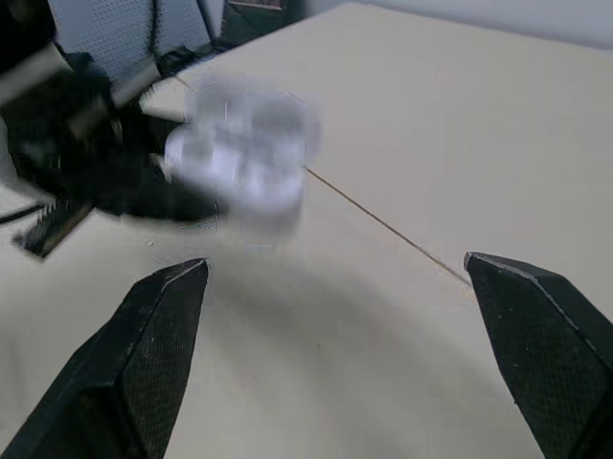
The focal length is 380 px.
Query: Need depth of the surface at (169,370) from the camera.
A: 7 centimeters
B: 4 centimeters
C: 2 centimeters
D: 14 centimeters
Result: A
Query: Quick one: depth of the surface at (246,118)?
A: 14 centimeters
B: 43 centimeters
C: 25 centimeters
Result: A
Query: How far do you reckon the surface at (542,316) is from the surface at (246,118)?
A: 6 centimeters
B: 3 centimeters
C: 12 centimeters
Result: C
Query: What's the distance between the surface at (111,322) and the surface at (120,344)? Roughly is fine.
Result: 1 centimeter.
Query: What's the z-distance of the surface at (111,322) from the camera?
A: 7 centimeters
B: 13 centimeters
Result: A
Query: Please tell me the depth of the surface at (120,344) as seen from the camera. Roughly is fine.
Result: 6 centimeters.
